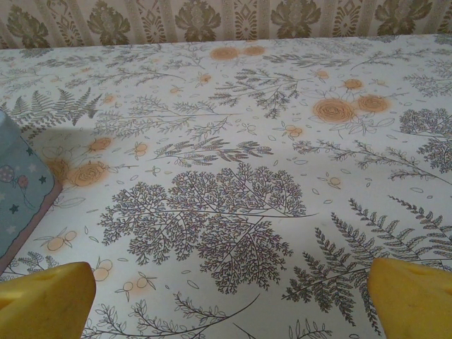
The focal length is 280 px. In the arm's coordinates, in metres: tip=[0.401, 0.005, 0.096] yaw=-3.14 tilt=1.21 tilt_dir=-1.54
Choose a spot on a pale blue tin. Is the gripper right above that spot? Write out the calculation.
Pale blue tin: pixel (21, 186)
Going straight down, the gripper lands at: (242, 335)
Error right in the picture ≈ -0.152 m
Error up in the picture ≈ 0.089 m
Picture right, in the arm's axes = (cos(yaw), sin(yaw)) = (cos(-3.14), sin(-3.14)) = (-1.000, -0.002)
Picture up, in the arm's axes = (-sin(yaw), cos(yaw)) = (0.002, -1.000)
Move = error right × picture right + error up × picture up = -0.152 × (-1.000, -0.002) + 0.089 × (0.002, -1.000) = (0.152, -0.089) m
Target = tip + move = (0.401, 0.005) + (0.152, -0.089) = (0.553, -0.084) m
Distance to move = √(0.152² + (-0.089)²) = 0.176 m
Lined up (within 0.02 m)? 0.176 ≥ 0.02, so no
